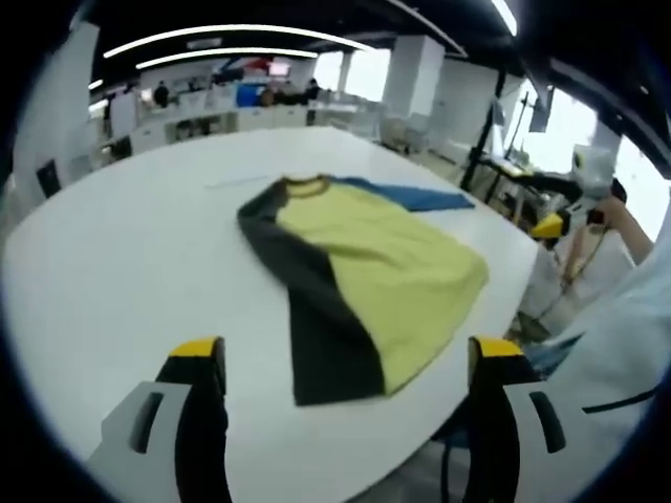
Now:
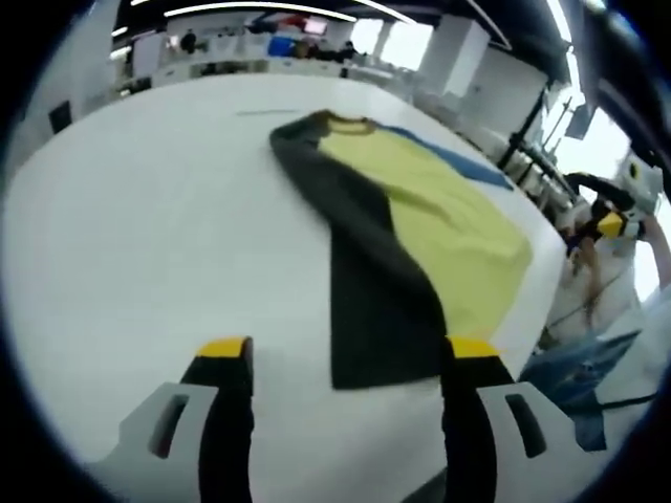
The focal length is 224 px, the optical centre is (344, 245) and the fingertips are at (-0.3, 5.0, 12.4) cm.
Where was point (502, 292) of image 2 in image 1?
[447, 314]
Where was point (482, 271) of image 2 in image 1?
[425, 300]
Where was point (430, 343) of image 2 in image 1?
[367, 370]
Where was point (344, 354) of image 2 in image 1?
[302, 382]
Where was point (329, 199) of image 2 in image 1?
[284, 269]
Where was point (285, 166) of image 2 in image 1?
[250, 241]
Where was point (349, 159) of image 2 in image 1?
[301, 227]
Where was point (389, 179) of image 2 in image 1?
[334, 238]
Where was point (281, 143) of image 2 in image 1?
[245, 220]
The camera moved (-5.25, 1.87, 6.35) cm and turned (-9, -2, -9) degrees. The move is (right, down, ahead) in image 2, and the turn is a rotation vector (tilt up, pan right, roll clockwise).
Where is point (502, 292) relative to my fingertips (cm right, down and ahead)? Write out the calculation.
Match in image 1: (447, 314)
Lens distortion: too large to triangulate
Estimated depth ≈ 21.2 cm
Right of the camera ≈ 18.8 cm
Down from the camera ≈ 5.6 cm
From the fingertips = (right, down, depth) − fingertips = (18.8, 5.6, 21.2) − (-0.3, 5.0, 12.4) = (19.1, 0.6, 8.8) cm
Would closing now pinch that exact spot? no
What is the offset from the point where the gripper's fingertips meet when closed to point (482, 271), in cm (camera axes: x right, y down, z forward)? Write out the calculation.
Match in image 1: (425, 300)
Lens distortion: too large to triangulate
Estimated depth ≈ 22.3 cm
Right of the camera ≈ 16.1 cm
Down from the camera ≈ 3.1 cm
From the fingertips = (right, down, depth) − fingertips = (16.1, 3.1, 22.3) − (-0.3, 5.0, 12.4) = (16.4, -1.9, 9.9) cm
Would closing now pinch that exact spot? no
